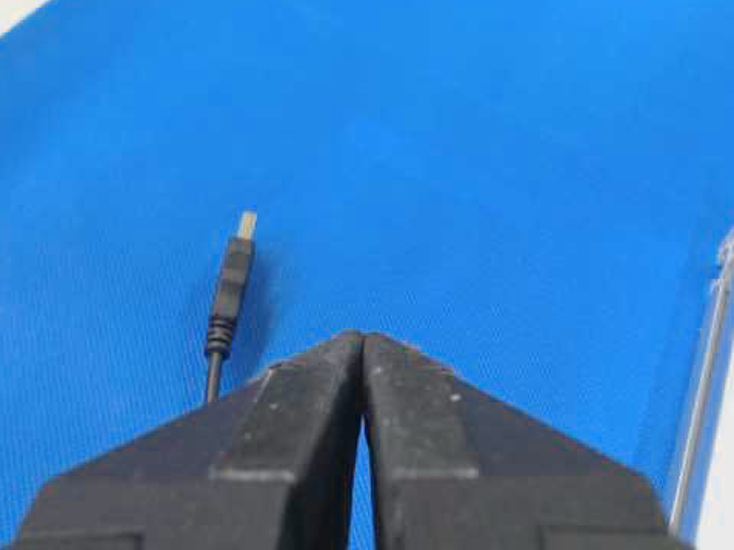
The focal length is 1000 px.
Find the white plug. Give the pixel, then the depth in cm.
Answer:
Not in this picture
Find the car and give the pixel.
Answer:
Not found
Locate the plug and estimate the distance from the camera (cm).
Answer:
[237, 270], 27.5 cm
